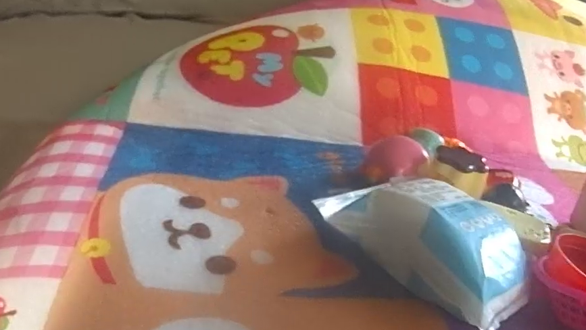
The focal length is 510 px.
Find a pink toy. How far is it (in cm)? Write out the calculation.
Pixel: (397, 155)
Opposite edges: (362, 164), (426, 151)
Size in pixels = sqrt((426 - 362)**2 + (164 - 151)**2) = 65 px
Real size ~ 4.6 cm
Distance from the camera = focal length * real size / size in pixels = 510 * 4.6 / 65 = 36.1 cm
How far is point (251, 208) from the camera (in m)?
0.322
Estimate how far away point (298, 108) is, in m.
0.431
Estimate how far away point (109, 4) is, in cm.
107.4
